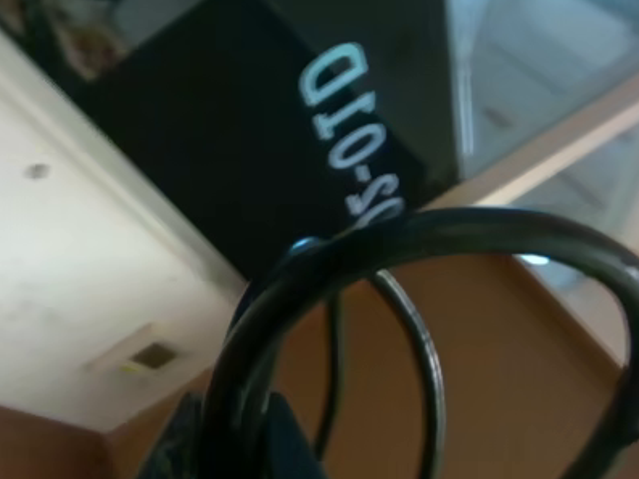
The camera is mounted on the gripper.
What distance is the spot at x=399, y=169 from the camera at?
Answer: I'd estimate 35 in.
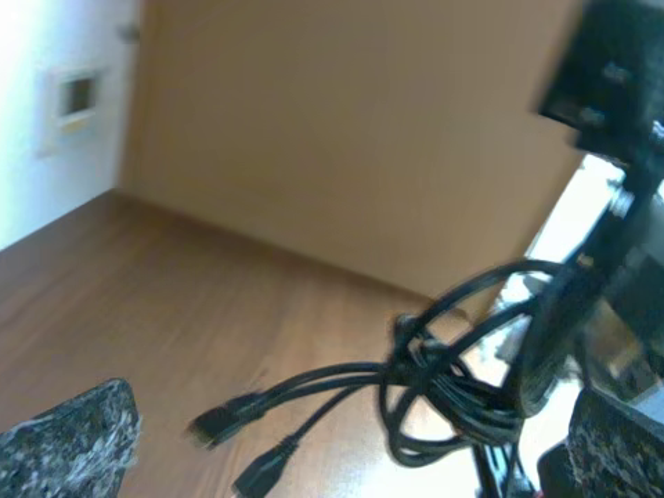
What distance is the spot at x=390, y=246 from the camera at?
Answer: I'd estimate 37 in.
